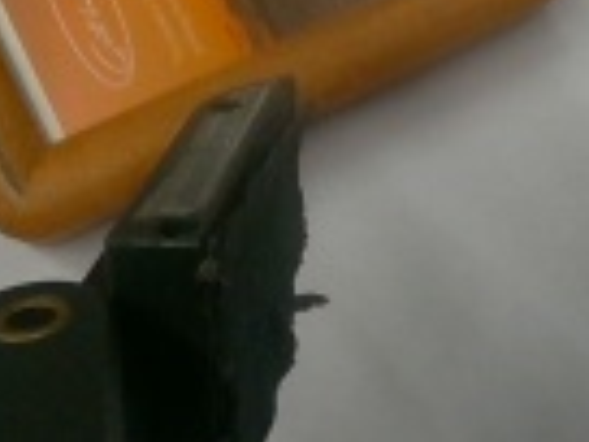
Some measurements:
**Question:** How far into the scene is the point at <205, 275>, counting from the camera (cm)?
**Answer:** Its depth is about 7.4 cm.

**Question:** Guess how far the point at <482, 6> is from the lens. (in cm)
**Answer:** The camera is 18.2 cm from the point at <482, 6>.

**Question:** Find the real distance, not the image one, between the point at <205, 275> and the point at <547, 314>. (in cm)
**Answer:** Just about 10.7 cm.

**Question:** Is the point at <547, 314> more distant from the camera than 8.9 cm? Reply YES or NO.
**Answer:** YES

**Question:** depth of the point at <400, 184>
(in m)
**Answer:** Somewhere near 0.182 m.

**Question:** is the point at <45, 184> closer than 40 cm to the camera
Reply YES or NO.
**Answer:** YES

